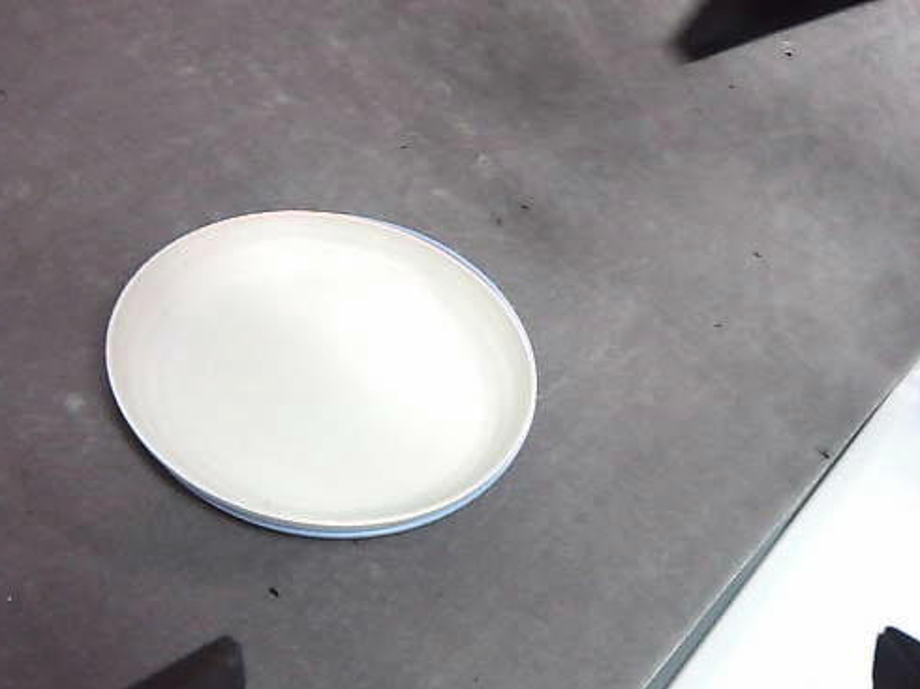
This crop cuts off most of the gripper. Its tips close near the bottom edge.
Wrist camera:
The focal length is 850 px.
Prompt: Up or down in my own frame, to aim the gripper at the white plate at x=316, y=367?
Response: down

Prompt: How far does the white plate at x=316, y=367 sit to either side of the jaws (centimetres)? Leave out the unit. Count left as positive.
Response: 13.0

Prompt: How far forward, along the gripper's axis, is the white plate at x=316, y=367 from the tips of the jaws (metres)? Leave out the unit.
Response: 0.330

